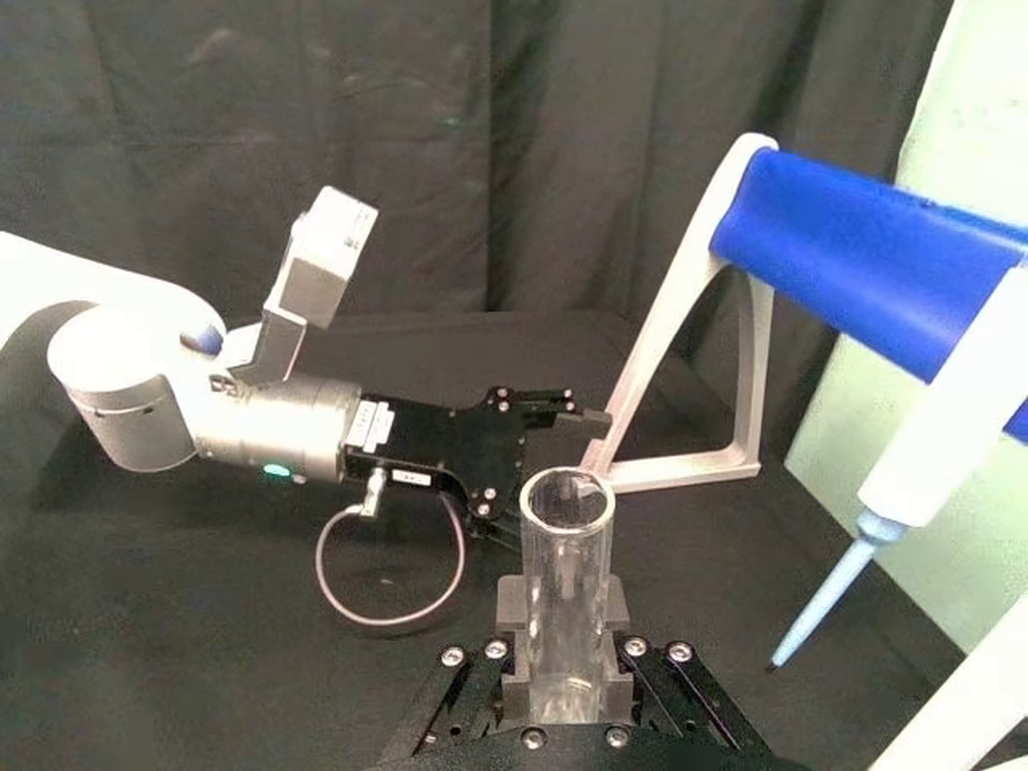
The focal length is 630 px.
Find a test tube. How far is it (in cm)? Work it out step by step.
Location: (566, 501)
Endpoints: (527, 595), (606, 595)
Size in pixels = 606 - 527 = 79 px
Real size ≈ 1.6 cm
Depth = focal length × real size / size in pixels = 630 × 1.6 / 79 = 12.8 cm
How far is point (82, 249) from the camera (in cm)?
69.0
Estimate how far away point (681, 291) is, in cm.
43.3
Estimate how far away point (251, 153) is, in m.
0.669
